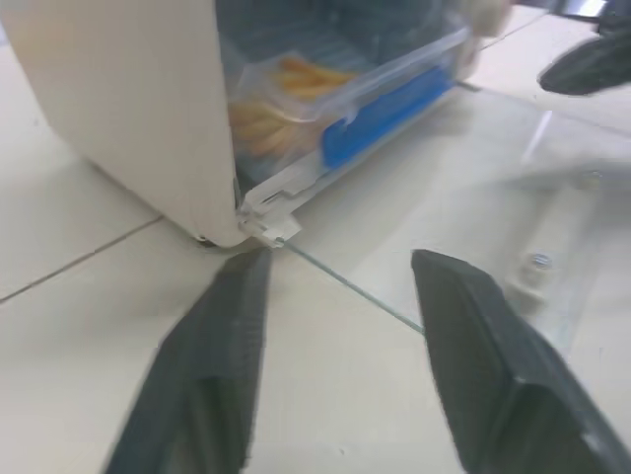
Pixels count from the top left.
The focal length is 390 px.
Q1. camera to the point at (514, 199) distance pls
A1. 279 mm

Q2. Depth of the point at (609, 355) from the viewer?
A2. 193 mm

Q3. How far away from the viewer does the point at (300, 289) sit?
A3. 224 mm

